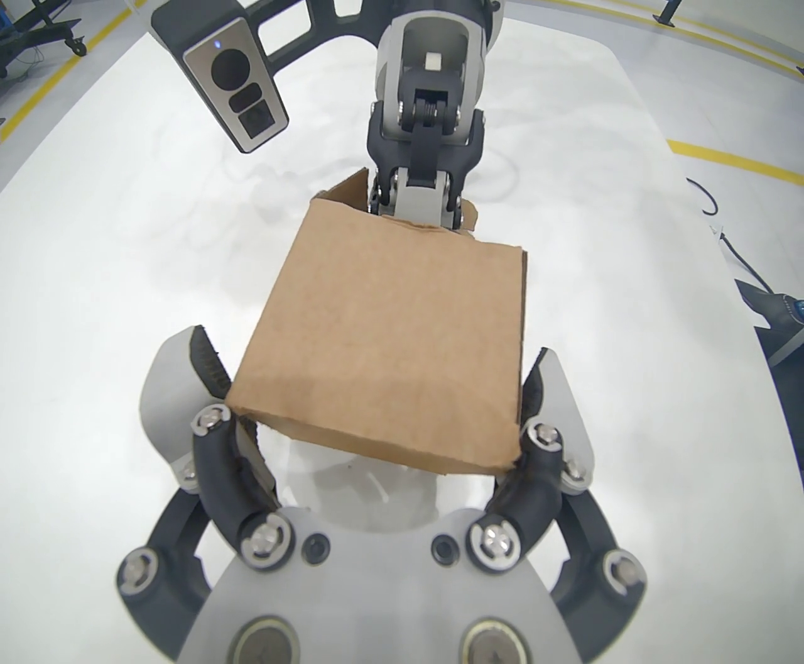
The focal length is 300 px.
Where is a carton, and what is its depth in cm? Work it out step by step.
Position in the image: (384, 340)
Opposite edges: (276, 281), (520, 387)
Apparent size = √((520 - 276)² + (387 - 281)²) = 266 px
True size ≈ 8.3 cm
Depth = focal length · true size / apparent size = 300 · 8.3 / 266 = 9.4 cm
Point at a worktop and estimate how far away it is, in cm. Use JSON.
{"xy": [126, 263], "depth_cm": 18.9}
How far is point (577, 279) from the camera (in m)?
0.212
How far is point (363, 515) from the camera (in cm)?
14.3
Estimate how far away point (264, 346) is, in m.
0.089
